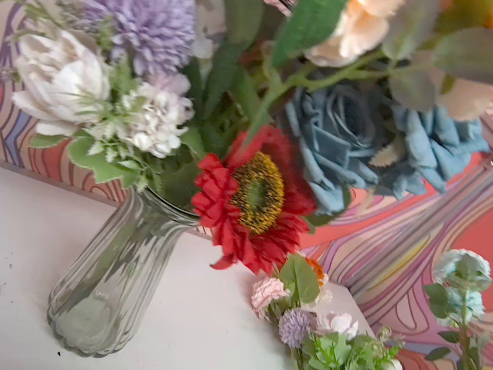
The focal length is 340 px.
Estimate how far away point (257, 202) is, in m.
0.222
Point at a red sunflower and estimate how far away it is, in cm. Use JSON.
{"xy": [254, 200], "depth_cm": 22.1}
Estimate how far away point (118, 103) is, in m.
0.185
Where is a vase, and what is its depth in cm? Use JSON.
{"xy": [102, 293], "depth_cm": 33.2}
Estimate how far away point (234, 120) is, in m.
0.203
